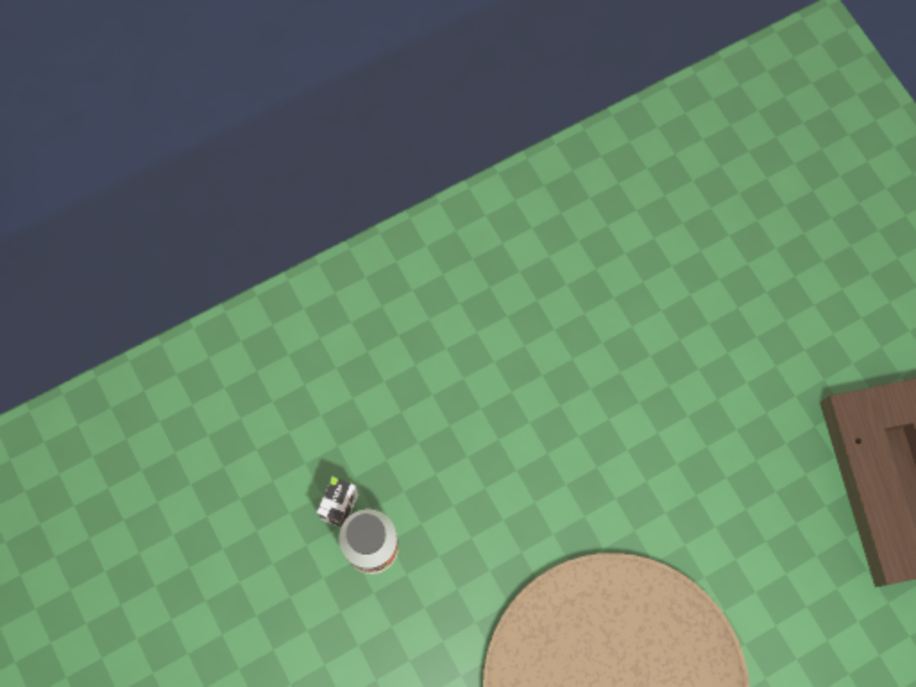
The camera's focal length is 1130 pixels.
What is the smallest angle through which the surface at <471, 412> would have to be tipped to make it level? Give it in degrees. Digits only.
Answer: 0
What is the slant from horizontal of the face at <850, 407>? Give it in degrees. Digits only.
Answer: 0
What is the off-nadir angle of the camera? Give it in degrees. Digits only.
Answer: 16
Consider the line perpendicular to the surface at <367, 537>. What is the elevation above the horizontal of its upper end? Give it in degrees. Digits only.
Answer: 90
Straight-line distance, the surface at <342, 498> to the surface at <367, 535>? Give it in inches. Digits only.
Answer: 2.6
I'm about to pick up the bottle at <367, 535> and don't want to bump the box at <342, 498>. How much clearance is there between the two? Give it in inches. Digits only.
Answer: 0.2
